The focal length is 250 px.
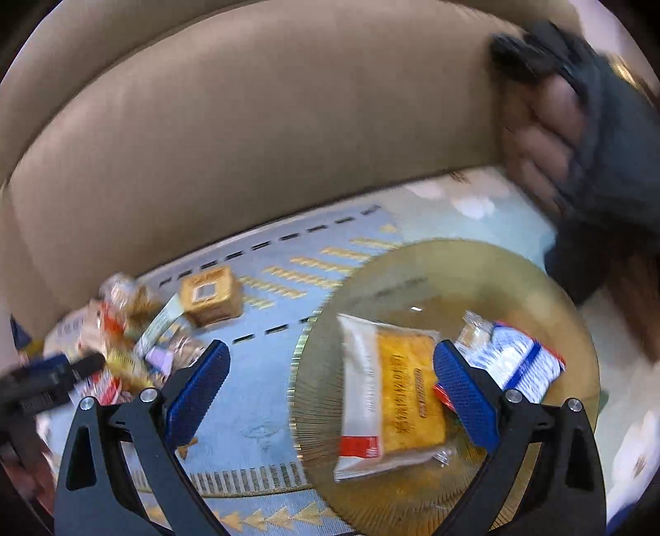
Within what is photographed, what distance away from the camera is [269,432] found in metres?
0.192

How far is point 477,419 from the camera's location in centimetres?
6.3

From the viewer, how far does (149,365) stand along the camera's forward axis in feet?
0.735

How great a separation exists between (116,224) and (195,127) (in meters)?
0.186

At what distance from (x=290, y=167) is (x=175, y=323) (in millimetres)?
246

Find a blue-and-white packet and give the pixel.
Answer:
[519,366]

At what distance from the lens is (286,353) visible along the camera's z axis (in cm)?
23.9

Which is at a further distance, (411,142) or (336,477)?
(411,142)

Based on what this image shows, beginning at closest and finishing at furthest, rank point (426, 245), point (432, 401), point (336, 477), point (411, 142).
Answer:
1. point (336, 477)
2. point (432, 401)
3. point (426, 245)
4. point (411, 142)

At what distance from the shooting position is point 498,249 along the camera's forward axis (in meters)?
0.218

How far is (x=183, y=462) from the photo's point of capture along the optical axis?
171 millimetres

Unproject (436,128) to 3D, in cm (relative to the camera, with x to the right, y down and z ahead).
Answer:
(16.9, -22.5, 33.0)

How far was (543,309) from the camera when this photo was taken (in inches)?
7.54

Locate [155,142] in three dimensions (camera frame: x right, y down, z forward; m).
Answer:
(-0.214, -0.157, 0.228)

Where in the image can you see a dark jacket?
(598, 136)

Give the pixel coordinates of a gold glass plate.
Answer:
(445, 272)

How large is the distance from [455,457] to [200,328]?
0.979ft

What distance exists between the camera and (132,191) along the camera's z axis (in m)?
0.253

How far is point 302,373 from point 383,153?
31.6 centimetres

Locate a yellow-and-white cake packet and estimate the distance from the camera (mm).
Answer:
[392, 396], 161 mm

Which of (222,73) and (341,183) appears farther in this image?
(341,183)

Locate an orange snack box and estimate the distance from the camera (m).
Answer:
(210, 295), 0.258 m
